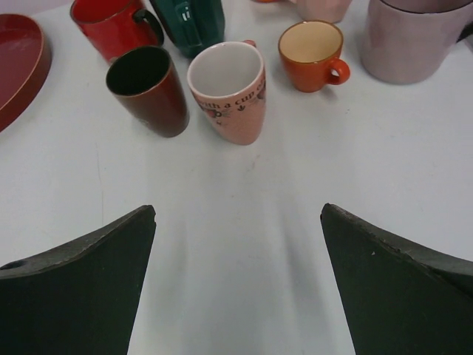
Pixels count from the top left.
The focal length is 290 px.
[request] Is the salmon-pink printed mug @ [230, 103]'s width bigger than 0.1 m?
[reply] nope
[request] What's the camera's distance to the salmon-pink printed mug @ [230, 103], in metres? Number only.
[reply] 0.247
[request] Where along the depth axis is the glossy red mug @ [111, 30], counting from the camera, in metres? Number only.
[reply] 0.348
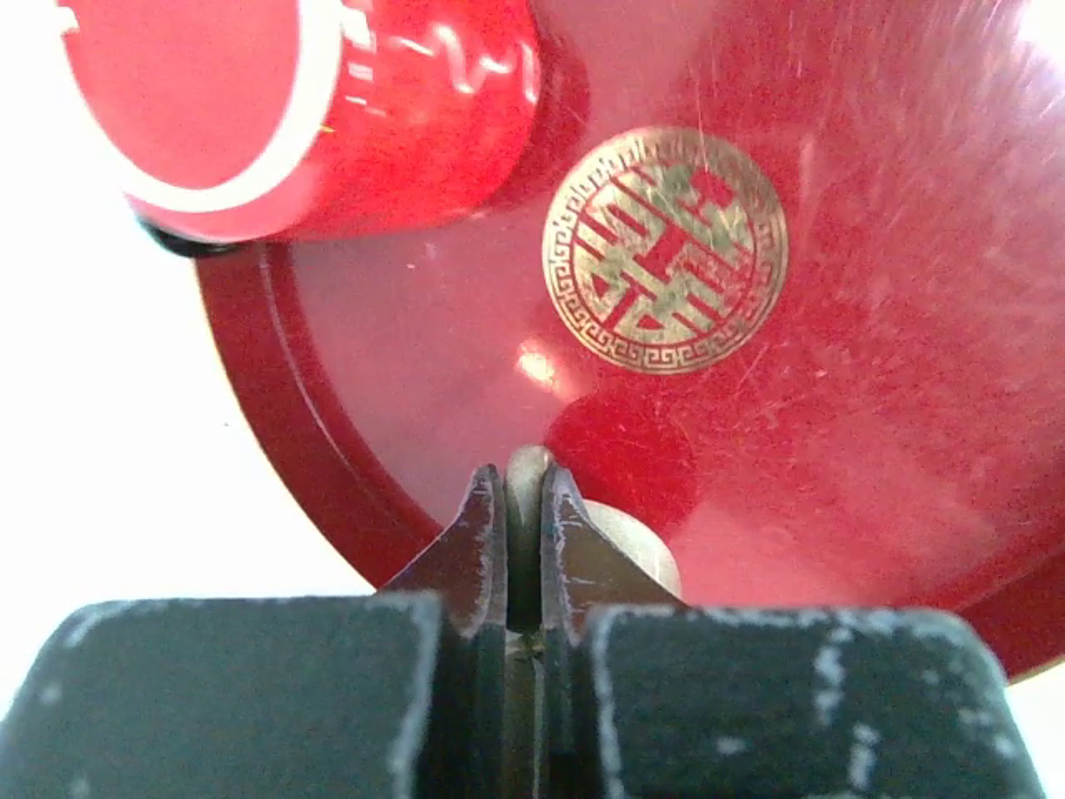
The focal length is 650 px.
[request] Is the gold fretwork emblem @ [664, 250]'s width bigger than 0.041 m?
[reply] yep
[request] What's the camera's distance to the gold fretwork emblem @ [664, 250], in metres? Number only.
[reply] 0.190
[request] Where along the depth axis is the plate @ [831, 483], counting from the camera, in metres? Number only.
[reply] 0.197
